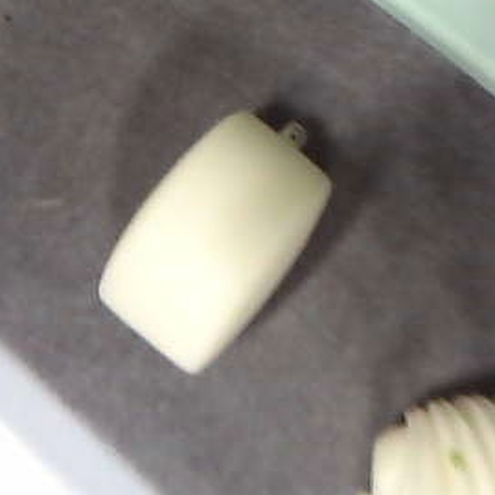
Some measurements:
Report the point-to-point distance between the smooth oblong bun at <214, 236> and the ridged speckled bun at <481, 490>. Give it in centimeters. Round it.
Straight line: 8 centimeters.
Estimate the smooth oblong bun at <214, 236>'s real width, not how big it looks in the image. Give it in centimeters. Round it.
roughly 4 centimeters
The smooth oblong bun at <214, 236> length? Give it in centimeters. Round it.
I make the smooth oblong bun at <214, 236> about 7 centimeters.
